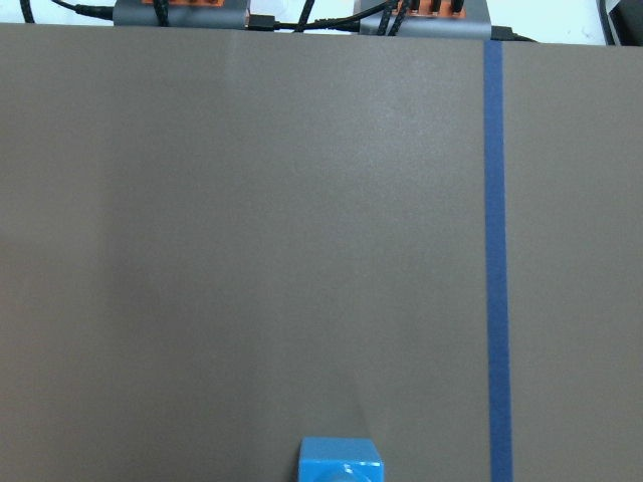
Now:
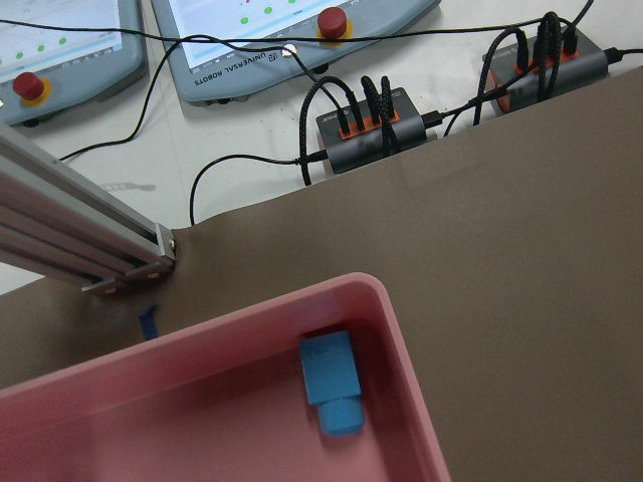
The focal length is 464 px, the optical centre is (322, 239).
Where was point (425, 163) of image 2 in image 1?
[161, 51]
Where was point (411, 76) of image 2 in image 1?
out of view
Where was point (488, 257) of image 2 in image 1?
[172, 201]
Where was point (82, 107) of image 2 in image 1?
out of view
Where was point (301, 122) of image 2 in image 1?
out of view
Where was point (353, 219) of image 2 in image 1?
[32, 86]
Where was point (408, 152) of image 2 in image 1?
[148, 28]
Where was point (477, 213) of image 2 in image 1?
[189, 141]
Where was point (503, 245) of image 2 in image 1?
[198, 194]
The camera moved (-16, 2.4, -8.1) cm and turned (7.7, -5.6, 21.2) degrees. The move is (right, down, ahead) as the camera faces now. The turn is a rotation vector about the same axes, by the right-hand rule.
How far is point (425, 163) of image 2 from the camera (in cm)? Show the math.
In image 1: (161, 51)
Lens distortion: small
Without the rotation = (161, 51) rotated by (-7.7, 5.6, -21.2) degrees = (172, 181)
Parallax in x = 172 − 425 = -253 px
Pixels from centre = 172 − 322 = -150 px
Depth = (focal length × move right − pixels from centre × move ahead) / parallax = (464 × (-16) − (-150) × (-8.1)) / (-253) = (-7424 − 1215) / (-253) = -8639 / (-253) = 34.1 cm
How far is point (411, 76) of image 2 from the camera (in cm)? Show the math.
In image 1: out of view, so can't triangulate
Depth by eye ≈ 49.1 cm
